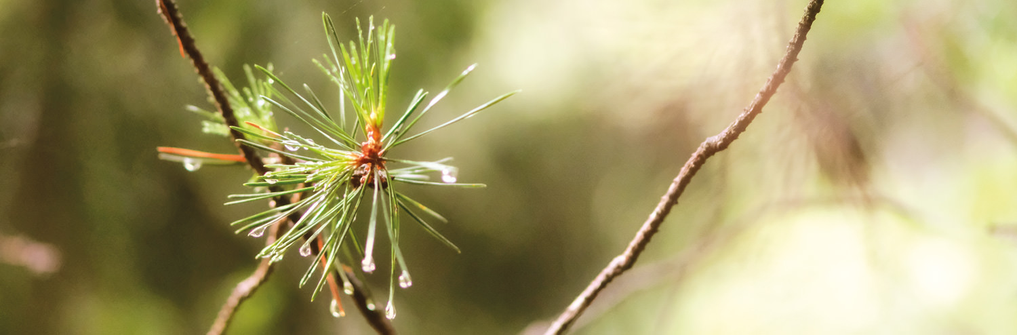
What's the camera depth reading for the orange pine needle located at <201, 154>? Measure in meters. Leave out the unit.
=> 0.133
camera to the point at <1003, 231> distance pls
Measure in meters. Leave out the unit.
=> 0.183
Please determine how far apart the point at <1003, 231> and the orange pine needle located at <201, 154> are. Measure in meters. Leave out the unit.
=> 0.245
